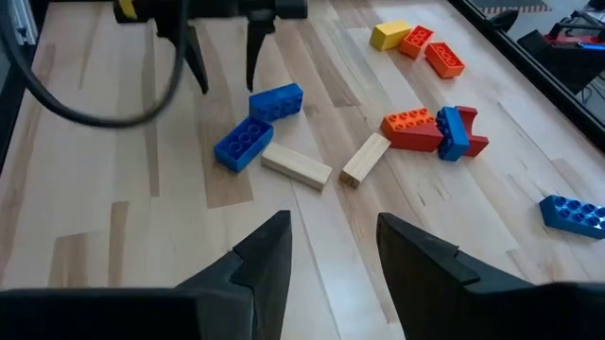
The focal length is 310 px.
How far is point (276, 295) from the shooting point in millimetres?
80

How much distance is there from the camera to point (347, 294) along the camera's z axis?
0.274 meters

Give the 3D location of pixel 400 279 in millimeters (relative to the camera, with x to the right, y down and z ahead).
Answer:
(25, 30, 84)

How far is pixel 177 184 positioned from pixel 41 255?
0.404 feet

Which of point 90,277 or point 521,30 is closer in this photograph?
point 90,277

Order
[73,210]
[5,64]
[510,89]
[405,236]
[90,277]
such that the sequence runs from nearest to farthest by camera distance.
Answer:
1. [405,236]
2. [90,277]
3. [73,210]
4. [5,64]
5. [510,89]

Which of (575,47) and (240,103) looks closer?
(240,103)

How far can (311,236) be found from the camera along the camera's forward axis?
30.1 cm

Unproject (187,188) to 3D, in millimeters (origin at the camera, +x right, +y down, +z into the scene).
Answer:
(-123, 19, 314)

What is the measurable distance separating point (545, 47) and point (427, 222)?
1.795 meters

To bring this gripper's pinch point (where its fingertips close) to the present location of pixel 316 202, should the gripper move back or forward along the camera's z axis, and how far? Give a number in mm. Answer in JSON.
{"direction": "forward", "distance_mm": 215}

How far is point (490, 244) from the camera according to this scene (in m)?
0.322

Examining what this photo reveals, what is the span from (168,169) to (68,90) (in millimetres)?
179

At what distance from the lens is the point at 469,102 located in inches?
18.04

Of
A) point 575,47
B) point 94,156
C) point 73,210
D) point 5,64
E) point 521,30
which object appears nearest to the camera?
point 73,210

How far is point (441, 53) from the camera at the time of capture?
0.486 metres

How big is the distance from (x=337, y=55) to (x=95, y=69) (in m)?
0.340

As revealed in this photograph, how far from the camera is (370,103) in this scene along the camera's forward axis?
1.401 ft

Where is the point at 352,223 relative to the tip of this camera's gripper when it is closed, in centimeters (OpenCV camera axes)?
(3.4, 3.7, 20.6)

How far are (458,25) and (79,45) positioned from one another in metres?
0.647

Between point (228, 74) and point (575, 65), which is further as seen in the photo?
point (575, 65)

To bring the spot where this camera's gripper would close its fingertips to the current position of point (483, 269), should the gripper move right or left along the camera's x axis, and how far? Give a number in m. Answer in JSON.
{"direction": "right", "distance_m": 0.026}

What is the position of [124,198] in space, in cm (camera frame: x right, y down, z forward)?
(-18.0, 2.9, 29.8)

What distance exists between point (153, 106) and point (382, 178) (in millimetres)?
288

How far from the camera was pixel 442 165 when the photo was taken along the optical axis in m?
0.378

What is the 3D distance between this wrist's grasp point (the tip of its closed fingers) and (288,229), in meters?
0.022

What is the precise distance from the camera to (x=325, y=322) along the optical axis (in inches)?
10.15
